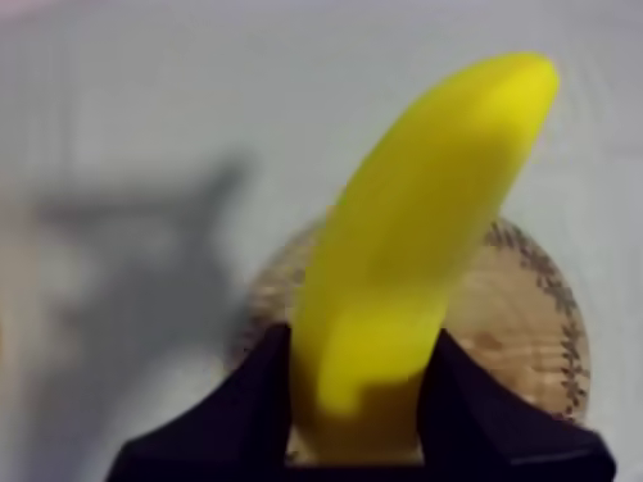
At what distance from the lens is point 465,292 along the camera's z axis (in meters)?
0.430

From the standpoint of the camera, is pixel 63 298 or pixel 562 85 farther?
pixel 562 85

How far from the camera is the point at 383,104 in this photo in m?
0.449

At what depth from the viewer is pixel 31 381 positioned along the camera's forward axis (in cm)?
37.5

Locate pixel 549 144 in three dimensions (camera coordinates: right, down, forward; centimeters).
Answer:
(23.4, -10.1, 46.6)

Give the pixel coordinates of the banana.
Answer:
(421,231)

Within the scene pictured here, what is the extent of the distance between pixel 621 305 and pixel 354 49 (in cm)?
37.6

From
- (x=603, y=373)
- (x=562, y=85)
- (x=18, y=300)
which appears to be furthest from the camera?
(x=562, y=85)

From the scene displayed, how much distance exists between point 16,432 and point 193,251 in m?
0.242

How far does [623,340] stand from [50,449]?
0.564 metres

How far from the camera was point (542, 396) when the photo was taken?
1.377ft

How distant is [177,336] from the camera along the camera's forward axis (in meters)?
0.397

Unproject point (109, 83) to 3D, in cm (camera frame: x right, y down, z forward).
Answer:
(-19.7, -14.5, 41.4)

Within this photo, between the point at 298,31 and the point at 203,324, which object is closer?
the point at 203,324

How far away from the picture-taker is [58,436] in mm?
370

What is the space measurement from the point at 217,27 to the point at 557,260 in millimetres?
397

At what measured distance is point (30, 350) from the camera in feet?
1.242

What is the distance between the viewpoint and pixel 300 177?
0.429 meters
